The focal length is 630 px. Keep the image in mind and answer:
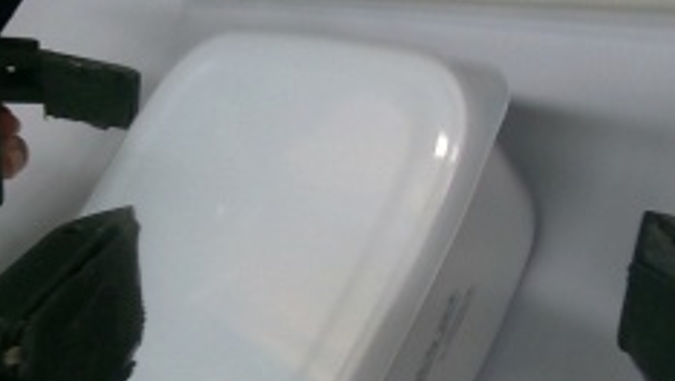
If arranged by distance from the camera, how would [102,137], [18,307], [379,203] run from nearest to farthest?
[18,307] < [379,203] < [102,137]

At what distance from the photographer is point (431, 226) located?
0.131 metres

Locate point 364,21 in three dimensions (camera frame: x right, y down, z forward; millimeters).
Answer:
(11, -71, 268)

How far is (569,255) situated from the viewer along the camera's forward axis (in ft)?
0.578

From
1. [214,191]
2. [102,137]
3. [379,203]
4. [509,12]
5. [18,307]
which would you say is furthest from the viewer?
[102,137]

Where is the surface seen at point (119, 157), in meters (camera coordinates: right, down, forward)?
(-0.073, -0.011, 0.207)

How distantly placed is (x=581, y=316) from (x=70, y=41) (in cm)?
38.2

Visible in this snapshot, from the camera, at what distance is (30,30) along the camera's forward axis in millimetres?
476

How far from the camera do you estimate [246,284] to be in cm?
14.9

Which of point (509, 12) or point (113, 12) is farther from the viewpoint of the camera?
point (113, 12)

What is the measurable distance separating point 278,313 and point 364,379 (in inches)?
1.01

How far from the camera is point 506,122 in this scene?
0.682ft

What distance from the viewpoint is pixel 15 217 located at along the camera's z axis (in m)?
0.357

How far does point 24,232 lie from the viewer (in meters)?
0.343

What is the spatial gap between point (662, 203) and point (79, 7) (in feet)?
1.336

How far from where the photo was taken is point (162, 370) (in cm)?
15.2

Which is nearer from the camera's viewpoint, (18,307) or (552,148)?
(18,307)

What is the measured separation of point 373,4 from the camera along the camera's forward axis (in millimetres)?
264

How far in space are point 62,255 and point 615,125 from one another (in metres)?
0.162

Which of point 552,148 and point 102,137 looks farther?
point 102,137

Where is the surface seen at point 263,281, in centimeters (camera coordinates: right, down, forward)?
(-1.7, 2.1, 14.7)

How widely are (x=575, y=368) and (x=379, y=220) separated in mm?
71
